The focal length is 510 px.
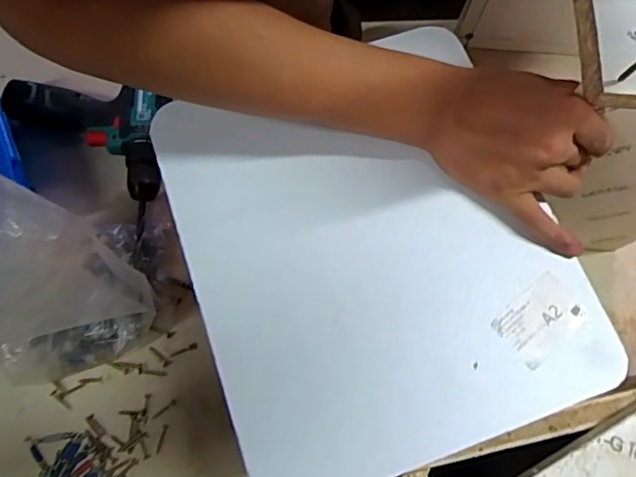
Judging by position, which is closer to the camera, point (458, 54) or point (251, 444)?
point (251, 444)

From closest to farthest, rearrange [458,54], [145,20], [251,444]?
[145,20]
[251,444]
[458,54]

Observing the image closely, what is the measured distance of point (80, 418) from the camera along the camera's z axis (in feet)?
1.779

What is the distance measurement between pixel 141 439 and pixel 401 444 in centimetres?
32.2

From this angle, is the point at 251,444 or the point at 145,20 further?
the point at 251,444

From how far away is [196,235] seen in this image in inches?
14.39

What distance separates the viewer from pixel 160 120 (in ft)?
1.282

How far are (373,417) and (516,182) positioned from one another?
18.5 cm

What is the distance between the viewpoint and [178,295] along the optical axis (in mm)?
586

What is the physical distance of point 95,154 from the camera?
61.1 cm

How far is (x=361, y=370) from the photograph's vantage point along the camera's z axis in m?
0.355

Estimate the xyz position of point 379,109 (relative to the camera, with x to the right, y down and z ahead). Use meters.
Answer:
(0.041, -0.087, 0.342)

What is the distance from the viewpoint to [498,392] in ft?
1.144

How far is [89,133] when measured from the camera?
1.988 ft

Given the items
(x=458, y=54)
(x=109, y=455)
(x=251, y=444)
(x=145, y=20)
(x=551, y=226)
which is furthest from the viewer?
(x=109, y=455)

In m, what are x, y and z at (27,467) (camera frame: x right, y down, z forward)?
(-0.297, 0.233, 0.524)

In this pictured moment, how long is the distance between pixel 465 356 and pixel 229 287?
168mm

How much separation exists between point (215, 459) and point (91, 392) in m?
0.151

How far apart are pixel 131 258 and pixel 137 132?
147mm

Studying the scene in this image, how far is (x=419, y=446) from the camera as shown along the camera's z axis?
0.339 metres

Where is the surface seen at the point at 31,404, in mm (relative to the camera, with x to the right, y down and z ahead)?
(-302, 174, 537)

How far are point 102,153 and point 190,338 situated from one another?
248mm

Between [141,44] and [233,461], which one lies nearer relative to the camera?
[141,44]
